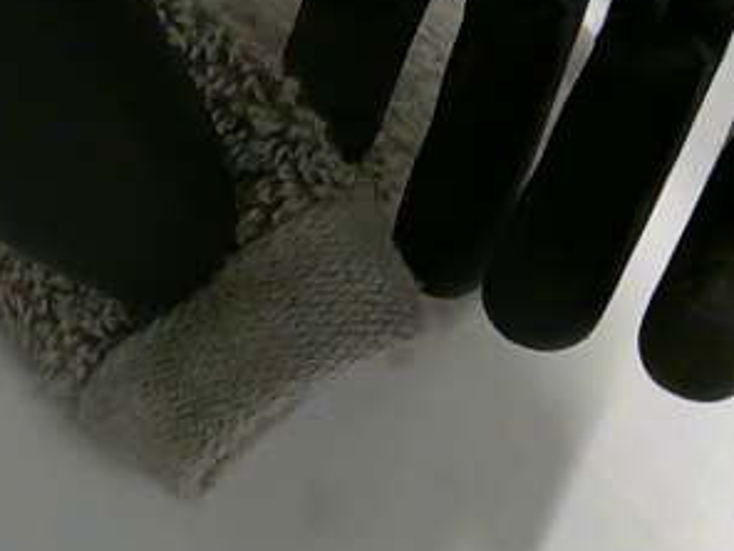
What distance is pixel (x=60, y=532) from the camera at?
11.5 cm

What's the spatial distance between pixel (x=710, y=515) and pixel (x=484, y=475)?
5.5 cm

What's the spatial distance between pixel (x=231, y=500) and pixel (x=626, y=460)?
8.3 cm

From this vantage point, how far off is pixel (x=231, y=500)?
12.8 cm

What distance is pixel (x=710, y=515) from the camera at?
18.2 cm

